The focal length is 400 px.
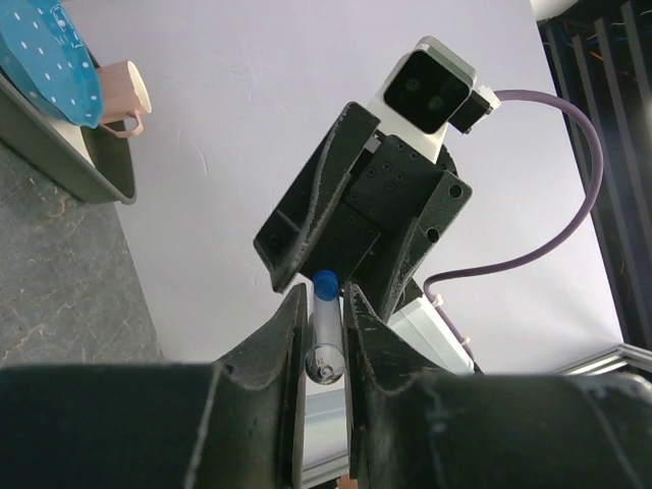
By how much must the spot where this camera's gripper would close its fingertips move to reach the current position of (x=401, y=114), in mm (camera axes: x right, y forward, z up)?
(45, 99, 101)

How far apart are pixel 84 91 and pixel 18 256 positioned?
268 millimetres

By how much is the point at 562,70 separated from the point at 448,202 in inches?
124.97

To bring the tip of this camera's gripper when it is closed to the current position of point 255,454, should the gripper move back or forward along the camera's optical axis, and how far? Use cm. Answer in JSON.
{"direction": "back", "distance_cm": 9.3}

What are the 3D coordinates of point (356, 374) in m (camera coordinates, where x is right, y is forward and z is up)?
(0.004, 0.074, -0.024)

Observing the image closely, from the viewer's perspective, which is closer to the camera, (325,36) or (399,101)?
(399,101)

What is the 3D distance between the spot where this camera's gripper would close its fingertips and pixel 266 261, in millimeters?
69

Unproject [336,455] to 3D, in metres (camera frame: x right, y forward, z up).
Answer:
(0.009, 0.758, -0.401)

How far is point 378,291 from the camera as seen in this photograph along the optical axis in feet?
0.623

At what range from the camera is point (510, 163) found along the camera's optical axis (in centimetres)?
83.8

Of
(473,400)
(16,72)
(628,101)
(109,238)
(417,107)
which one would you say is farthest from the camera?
(628,101)

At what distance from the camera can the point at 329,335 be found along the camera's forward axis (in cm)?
12.5

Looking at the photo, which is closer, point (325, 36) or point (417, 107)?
point (417, 107)

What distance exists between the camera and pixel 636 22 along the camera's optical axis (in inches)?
92.52

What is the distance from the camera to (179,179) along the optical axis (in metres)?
0.753

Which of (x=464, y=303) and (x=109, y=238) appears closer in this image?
(x=109, y=238)

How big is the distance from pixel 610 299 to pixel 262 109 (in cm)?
86.1

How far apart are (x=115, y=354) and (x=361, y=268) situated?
448mm

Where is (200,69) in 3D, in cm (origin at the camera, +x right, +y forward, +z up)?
(-25.0, 75.5, 33.5)

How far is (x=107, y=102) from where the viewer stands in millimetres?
603

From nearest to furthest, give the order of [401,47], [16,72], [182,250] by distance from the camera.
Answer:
[16,72], [182,250], [401,47]

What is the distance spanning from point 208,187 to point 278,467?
0.743 metres

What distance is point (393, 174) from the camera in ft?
0.777

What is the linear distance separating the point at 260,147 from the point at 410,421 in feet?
2.543

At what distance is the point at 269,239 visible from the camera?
0.226m

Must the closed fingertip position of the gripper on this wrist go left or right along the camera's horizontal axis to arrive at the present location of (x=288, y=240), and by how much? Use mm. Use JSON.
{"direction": "left", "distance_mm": 22}

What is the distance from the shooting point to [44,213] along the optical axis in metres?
0.469
